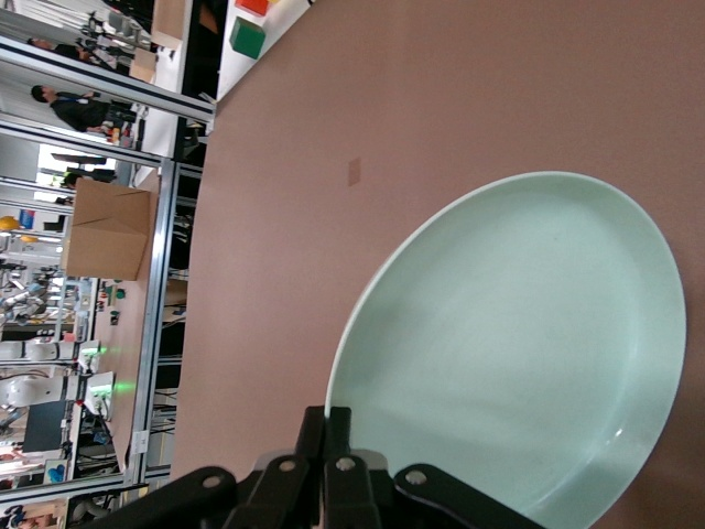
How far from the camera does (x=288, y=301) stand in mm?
565

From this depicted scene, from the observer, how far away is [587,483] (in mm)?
197

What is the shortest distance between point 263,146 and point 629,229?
24.47 inches

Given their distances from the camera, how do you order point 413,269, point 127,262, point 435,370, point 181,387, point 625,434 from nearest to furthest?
point 413,269
point 435,370
point 625,434
point 181,387
point 127,262

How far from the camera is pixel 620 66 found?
0.799 ft

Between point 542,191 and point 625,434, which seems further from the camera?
point 625,434

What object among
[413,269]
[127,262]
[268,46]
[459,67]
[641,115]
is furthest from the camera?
[127,262]

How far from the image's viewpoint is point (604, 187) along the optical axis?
0.160 m

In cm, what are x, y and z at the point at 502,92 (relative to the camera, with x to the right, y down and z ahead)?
(10.8, -13.0, 31.1)

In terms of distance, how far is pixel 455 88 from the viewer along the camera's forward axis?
13.81 inches

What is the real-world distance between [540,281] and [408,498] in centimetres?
11.0

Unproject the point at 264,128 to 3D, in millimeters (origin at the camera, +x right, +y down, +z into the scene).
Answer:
(-151, -234, 708)

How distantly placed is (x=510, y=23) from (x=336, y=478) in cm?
33.2

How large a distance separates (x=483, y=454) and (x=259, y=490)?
0.406 feet

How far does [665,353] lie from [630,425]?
0.123 ft

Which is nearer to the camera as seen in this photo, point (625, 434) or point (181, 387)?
point (625, 434)

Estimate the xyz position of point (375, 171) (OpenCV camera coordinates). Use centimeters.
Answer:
(1.9, -9.9, 43.4)

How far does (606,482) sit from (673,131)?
17.7 cm

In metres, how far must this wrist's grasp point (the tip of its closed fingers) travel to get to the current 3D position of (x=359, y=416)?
0.013

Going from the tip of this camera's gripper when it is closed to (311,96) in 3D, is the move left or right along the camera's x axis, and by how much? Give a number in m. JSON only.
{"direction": "left", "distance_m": 0.050}

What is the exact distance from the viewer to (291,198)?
59.2 centimetres

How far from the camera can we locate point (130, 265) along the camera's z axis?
169.5 centimetres

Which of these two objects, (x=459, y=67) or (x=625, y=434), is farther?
(x=459, y=67)

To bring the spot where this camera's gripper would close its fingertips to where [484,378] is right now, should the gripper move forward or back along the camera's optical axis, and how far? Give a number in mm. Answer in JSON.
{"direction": "forward", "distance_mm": 20}

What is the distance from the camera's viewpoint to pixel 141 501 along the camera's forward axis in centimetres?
10.2

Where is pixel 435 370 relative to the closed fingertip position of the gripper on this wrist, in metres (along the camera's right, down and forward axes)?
(0.043, -0.020, 0.012)

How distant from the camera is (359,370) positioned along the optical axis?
0.529 ft
